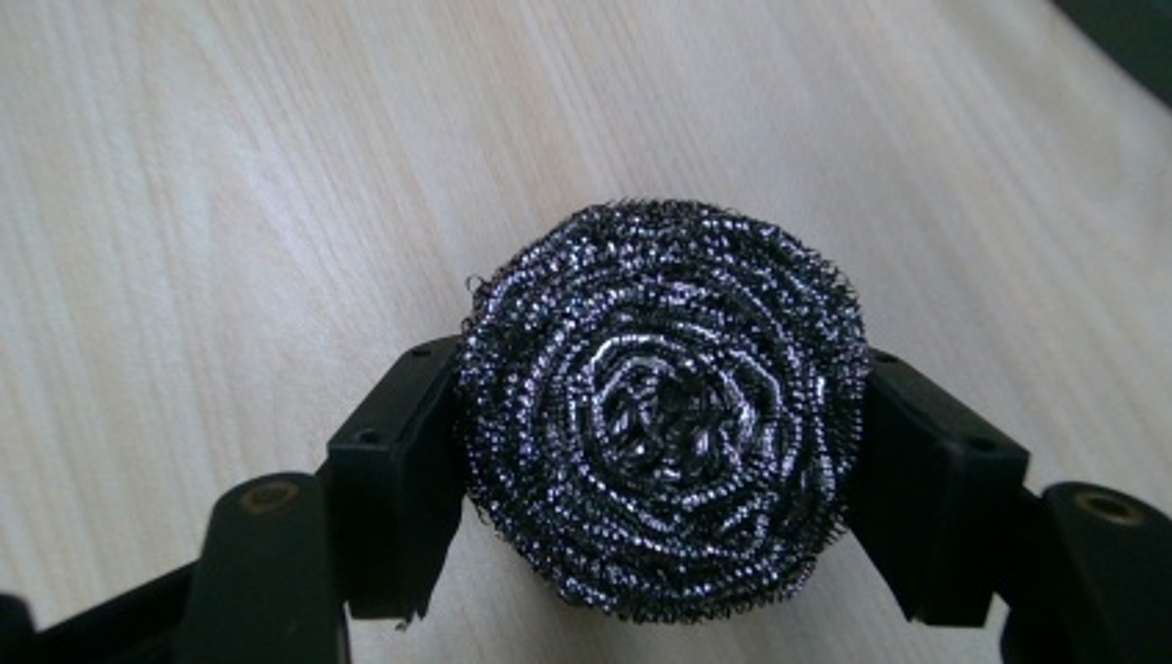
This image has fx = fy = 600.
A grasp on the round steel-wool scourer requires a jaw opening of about 0.045m.
